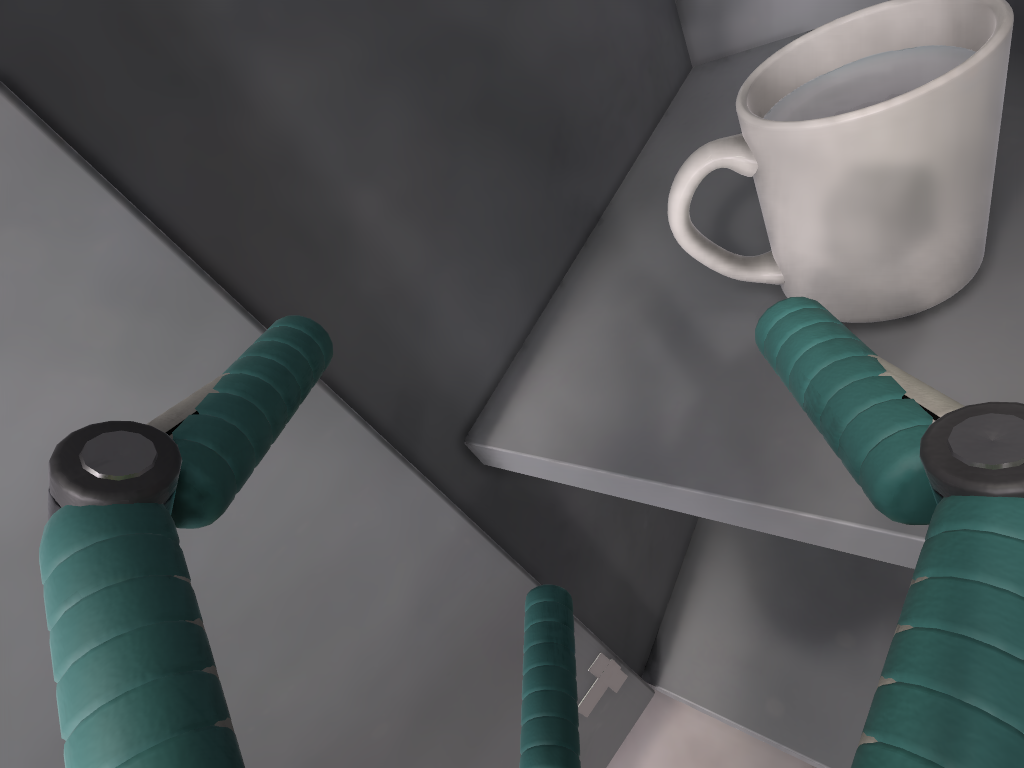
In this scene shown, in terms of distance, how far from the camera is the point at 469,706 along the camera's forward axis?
1.089 ft

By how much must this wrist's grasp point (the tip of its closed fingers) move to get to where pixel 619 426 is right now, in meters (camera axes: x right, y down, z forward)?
(0.044, 0.007, 0.129)

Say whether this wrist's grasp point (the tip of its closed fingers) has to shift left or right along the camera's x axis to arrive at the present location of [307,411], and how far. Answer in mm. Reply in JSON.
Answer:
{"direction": "left", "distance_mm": 89}

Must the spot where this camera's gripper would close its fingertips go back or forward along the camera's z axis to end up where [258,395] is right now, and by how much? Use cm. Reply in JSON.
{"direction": "back", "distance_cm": 3.9}

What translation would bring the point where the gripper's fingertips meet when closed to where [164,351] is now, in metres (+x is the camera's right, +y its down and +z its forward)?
(-0.123, -0.024, 0.052)

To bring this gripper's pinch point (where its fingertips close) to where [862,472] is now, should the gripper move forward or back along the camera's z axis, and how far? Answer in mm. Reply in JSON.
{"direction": "back", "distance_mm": 56}

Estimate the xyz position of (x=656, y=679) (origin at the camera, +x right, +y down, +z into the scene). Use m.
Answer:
(0.133, 0.272, 0.500)

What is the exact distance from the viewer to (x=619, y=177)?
1.348ft

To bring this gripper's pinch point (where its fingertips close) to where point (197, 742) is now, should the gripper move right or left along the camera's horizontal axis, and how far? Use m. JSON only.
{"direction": "left", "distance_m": 0.038}

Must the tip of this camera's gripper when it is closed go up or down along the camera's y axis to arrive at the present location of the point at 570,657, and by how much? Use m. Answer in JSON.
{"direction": "down", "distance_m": 0.057}

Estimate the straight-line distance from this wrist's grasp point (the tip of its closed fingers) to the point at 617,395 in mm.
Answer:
150

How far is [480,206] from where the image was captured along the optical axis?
11.94 inches

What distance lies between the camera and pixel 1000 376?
0.19 meters

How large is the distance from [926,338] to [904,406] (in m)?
0.18

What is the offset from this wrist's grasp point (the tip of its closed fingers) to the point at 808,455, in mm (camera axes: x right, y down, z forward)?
(105, 14, 76)

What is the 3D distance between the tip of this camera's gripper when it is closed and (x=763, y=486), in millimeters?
119

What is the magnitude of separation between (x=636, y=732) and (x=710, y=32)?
64.9 centimetres

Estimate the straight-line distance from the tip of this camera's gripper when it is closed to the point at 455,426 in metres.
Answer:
0.18

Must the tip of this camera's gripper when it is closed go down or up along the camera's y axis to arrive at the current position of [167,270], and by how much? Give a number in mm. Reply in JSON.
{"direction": "up", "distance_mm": 50}

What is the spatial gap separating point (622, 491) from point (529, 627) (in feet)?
0.38
